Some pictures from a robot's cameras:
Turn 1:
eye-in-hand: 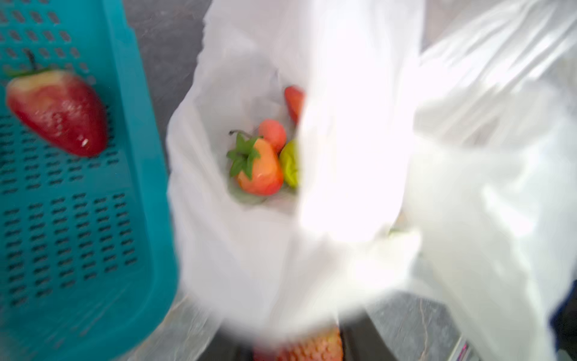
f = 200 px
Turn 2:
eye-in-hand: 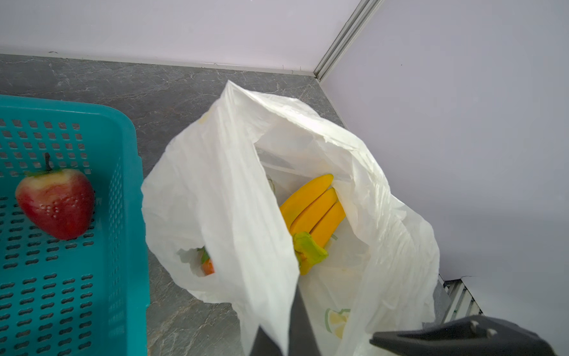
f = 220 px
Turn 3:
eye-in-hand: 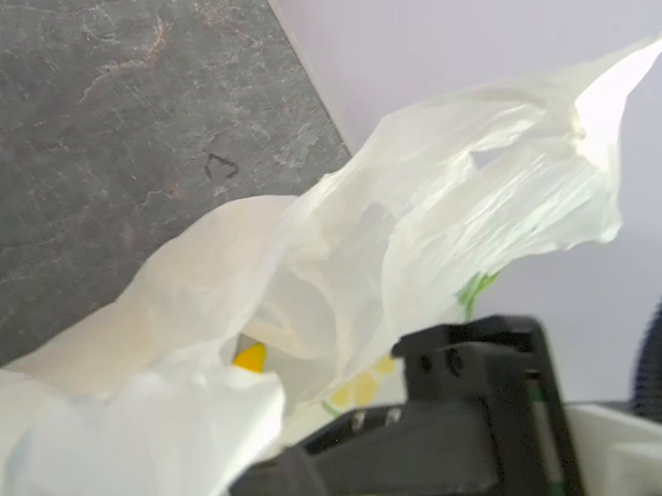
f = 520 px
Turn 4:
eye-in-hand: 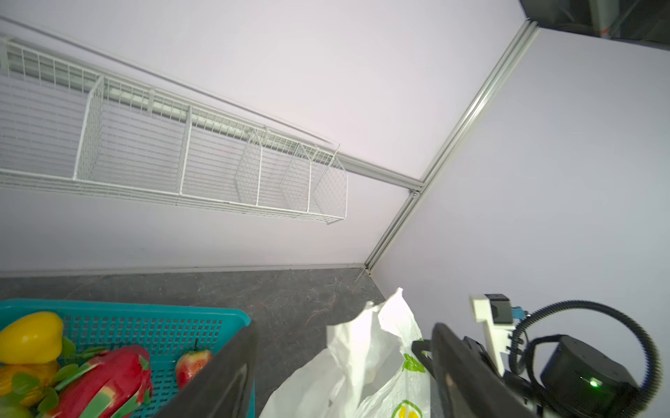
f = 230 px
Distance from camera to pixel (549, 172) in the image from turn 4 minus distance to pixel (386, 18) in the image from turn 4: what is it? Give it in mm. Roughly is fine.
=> Looks like 140 millimetres.
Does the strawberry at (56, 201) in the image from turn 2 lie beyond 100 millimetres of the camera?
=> yes
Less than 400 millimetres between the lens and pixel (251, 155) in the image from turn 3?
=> no
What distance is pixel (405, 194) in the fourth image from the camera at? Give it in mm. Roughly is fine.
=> I'd estimate 910 millimetres.
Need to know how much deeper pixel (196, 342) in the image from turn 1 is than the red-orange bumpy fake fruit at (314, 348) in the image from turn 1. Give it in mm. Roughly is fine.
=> by 135 millimetres
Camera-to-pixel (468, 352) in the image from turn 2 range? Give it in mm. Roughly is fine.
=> 124 millimetres from the camera.
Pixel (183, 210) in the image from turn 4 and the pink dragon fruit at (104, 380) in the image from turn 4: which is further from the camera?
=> Pixel (183, 210) in the image from turn 4 is farther.
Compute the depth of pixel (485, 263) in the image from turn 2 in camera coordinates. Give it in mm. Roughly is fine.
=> I'd estimate 559 millimetres.
